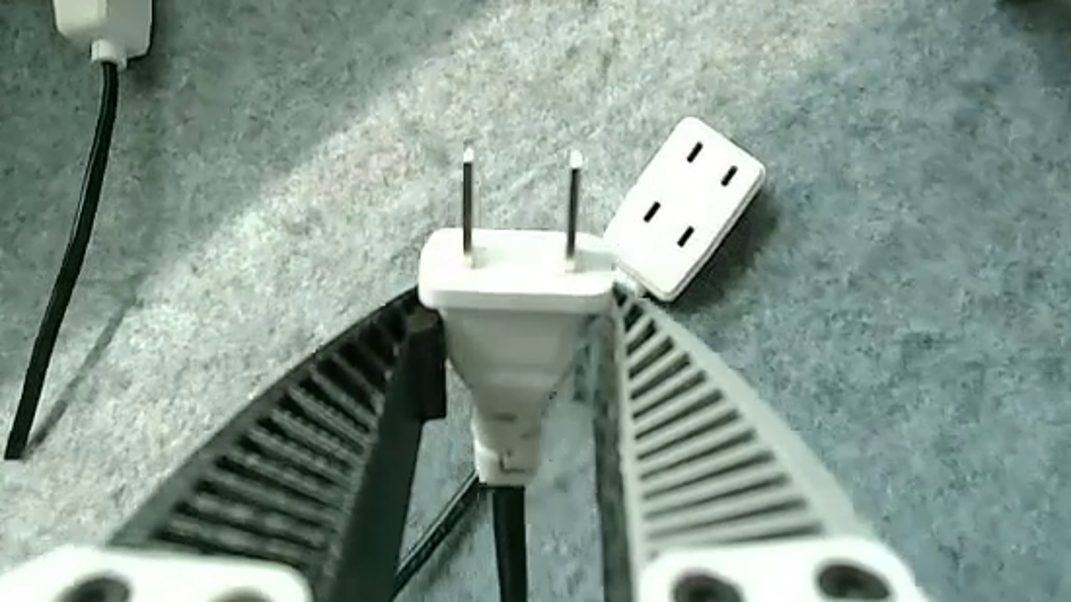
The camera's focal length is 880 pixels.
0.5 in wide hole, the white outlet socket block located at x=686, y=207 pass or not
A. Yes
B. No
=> B. No
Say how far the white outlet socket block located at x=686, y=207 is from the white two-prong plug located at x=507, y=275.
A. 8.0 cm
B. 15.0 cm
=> B. 15.0 cm
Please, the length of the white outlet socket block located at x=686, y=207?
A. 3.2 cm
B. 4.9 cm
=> B. 4.9 cm
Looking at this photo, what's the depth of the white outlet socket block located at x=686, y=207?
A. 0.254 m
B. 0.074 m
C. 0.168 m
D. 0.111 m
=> A. 0.254 m
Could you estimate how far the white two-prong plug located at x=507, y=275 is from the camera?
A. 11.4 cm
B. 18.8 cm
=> A. 11.4 cm
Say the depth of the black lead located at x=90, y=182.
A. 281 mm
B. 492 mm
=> A. 281 mm
